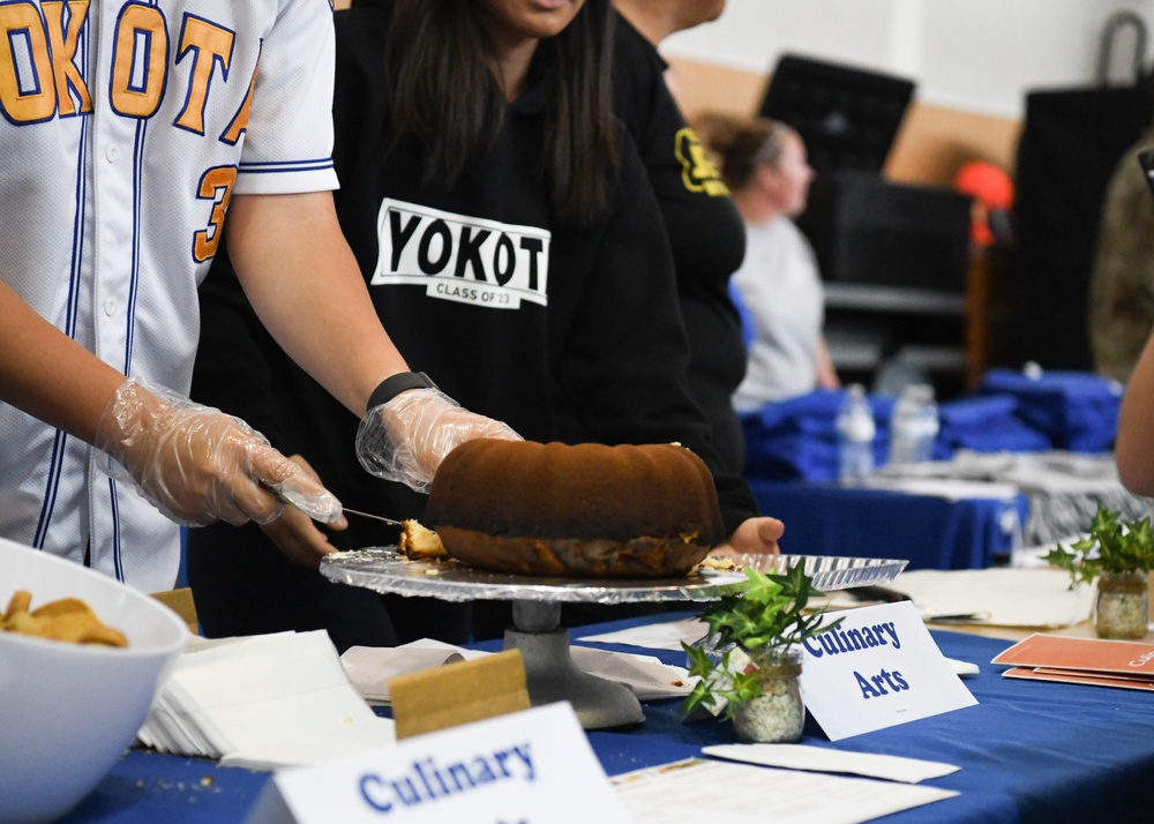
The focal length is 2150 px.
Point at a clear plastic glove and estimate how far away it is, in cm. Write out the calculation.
Position in the image: (202, 462)
Opposite edges: (100, 418), (338, 517)
Span in the image = √((338 − 100)² + (517 − 418)²) = 258 px
Real span ≈ 21.2 cm
Distance = focal length × real span / span in the image = 2150 × 21.2 / 258 = 176.7 cm
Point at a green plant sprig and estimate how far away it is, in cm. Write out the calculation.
Position in the image: (751, 634)
Opposite edges: (682, 712), (804, 569)
Span in the image = √((804 − 682)² + (712 − 569)²) = 188 px
Real span ≈ 14.3 cm
Distance = focal length × real span / span in the image = 2150 × 14.3 / 188 = 163.5 cm
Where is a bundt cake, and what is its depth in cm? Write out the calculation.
Position in the image: (576, 508)
Opposite edges: (428, 501), (719, 515)
Span in the image = √((719 − 428)² + (515 − 501)²) = 291 px
Real span ≈ 22.1 cm
Distance = focal length × real span / span in the image = 2150 × 22.1 / 291 = 163.3 cm
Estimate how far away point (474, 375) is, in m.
2.33
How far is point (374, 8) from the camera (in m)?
2.37
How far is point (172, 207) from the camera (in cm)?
196.0
